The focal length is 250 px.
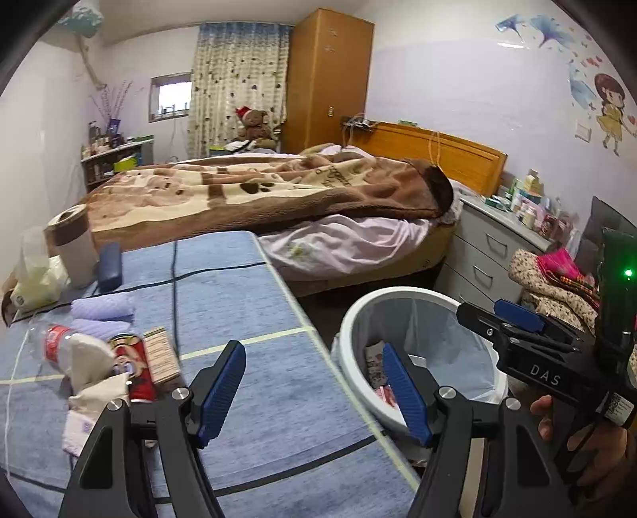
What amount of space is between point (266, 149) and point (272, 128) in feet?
1.069

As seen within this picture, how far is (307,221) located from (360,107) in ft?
5.985

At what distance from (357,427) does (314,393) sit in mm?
54

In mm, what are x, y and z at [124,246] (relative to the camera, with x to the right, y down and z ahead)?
(-495, -85, 485)

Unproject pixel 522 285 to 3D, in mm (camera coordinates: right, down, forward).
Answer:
(578, 16, 504)

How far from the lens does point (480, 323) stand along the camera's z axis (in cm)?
13.9

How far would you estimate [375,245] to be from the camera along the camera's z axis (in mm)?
686

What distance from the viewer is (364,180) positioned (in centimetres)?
97.2

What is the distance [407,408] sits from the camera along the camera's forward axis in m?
0.080

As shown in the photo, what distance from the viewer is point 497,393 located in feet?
0.681

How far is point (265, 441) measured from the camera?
0.576 ft

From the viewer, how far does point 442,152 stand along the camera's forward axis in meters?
1.143

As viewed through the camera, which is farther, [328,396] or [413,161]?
[413,161]

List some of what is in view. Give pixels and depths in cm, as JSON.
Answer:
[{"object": "blue striped table", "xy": [255, 319], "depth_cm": 29.2}, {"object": "red can", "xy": [135, 369], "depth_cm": 16.7}]

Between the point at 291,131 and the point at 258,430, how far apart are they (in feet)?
8.131

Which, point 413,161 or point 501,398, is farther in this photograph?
point 413,161

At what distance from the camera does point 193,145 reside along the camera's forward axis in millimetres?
2010

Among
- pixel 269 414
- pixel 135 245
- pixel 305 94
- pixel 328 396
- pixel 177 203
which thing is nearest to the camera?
pixel 269 414
